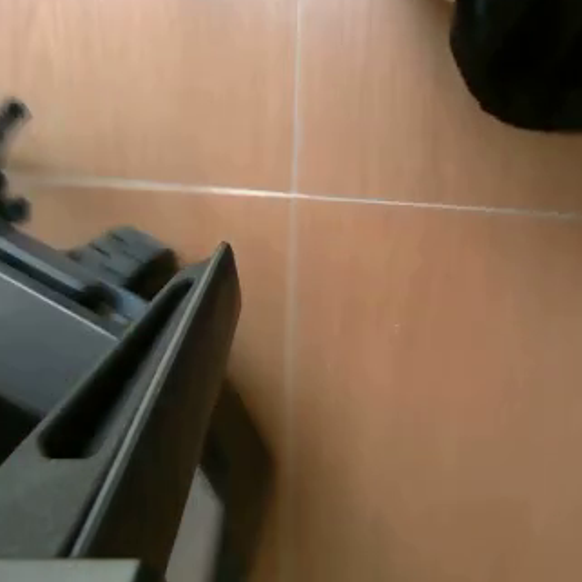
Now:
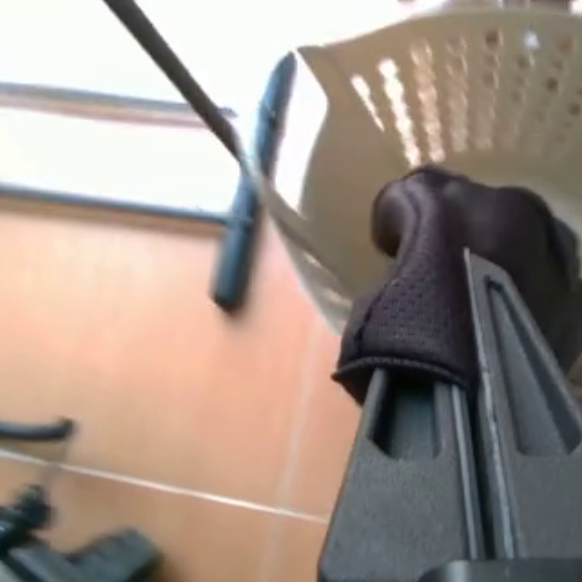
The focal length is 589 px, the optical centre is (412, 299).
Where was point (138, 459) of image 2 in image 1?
[122, 158]
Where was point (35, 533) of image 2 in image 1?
[14, 226]
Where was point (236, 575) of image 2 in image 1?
[260, 269]
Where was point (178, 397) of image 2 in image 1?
[149, 77]
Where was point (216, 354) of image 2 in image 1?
[182, 14]
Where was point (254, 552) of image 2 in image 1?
[274, 242]
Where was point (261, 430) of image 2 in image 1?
[256, 103]
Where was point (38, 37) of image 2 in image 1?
out of view
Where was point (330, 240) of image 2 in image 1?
out of view
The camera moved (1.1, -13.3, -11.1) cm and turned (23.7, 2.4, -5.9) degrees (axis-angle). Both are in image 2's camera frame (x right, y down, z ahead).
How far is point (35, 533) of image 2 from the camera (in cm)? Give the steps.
In image 1: (14, 226)
Lens distortion: too large to triangulate
Depth: about 57.9 cm
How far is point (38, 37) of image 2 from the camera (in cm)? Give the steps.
In image 1: out of view, so can't triangulate
Depth: about 93.6 cm
